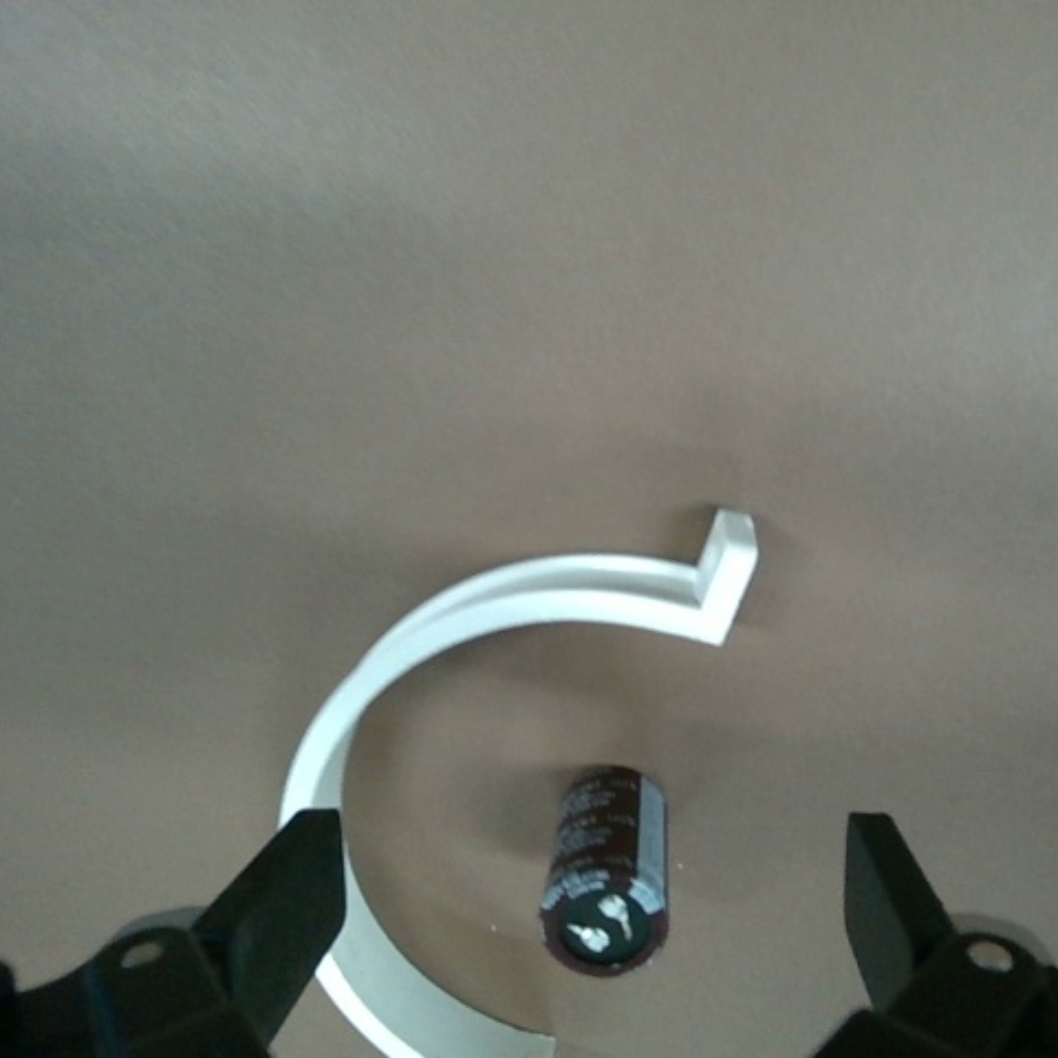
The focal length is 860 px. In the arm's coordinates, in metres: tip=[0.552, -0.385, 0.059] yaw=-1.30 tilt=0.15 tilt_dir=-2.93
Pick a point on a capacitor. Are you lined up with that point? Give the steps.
Capacitor: pixel (605, 913)
Going straight down, the gripper lands at: (611, 714)
Gap right in the image ≈ 0.000 m
Gap up in the image ≈ -0.028 m
Image right, in the arm's axes = (cos(yaw), sin(yaw)) = (cos(-1.30), sin(-1.30)) = (0.267, -0.964)
Image up, in the arm's axes = (-sin(yaw), cos(yaw)) = (0.964, 0.267)
Move = gap right × image right + gap up × image up = 0.000 × (0.267, -0.964) + (-0.028) × (0.964, 0.267) = (-0.027, -0.007) m
New position = tip + move = (0.552, -0.385) + (-0.027, -0.007) = (0.525, -0.392) m
Length of the move = √((-0.027)² + (-0.007)²) = 0.028 m
Lined up (within 0.02 m)? 0.028 ≥ 0.02, so no
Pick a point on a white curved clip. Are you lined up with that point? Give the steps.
White curved clip: pixel (400, 1008)
Going straight down, the gripper lands at: (611, 714)
Gap right in the image ≈ -0.060 m
Gap up in the image ≈ -0.083 m
Image right, in the arm's axes = (cos(yaw), sin(yaw)) = (cos(-1.30), sin(-1.30)) = (0.267, -0.964)
Image up, in the arm's axes = (-sin(yaw), cos(yaw)) = (0.964, 0.267)
Move = gap right × image right + gap up × image up = -0.060 × (0.267, -0.964) + (-0.083) × (0.964, 0.267) = (-0.096, 0.036) m
New position = tip + move = (0.552, -0.385) + (-0.096, 0.036) = (0.456, -0.349) m
Length of the move = √((-0.096)² + 0.036²) = 0.103 m
Lined up (within 0.02 m)? 0.103 ≥ 0.02, so no
